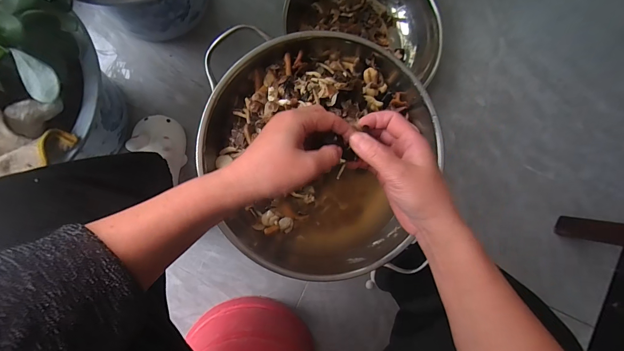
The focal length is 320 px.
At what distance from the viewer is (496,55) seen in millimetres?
834

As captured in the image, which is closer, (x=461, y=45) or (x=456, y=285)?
(x=456, y=285)

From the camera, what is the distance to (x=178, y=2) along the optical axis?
59.3 centimetres

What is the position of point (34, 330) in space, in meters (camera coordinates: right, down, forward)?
(-0.166, 0.093, 0.190)

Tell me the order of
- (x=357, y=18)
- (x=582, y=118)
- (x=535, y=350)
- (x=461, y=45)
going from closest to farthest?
(x=535, y=350)
(x=357, y=18)
(x=461, y=45)
(x=582, y=118)

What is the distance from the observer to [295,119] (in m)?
0.285

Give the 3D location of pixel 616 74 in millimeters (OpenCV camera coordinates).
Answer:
(818, -271, 854)

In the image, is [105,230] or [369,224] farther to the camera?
[369,224]

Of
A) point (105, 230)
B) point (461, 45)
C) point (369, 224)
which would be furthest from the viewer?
point (461, 45)

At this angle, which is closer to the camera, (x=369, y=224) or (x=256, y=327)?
(x=369, y=224)

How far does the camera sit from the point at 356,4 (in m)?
0.757

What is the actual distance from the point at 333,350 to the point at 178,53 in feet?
2.504

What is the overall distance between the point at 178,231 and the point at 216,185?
0.044m

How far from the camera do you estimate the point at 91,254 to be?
0.212m

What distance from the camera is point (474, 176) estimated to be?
838mm

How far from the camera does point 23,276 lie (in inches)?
7.71

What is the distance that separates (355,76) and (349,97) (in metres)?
0.049

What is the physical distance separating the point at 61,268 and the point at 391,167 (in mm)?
257

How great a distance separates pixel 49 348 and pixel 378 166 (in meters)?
0.268

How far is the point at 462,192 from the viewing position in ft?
2.727

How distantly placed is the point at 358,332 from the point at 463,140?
0.548 metres

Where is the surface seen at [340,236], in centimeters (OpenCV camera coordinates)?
(4.6, 10.0, 52.7)

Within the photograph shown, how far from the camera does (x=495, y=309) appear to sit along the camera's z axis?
284 millimetres
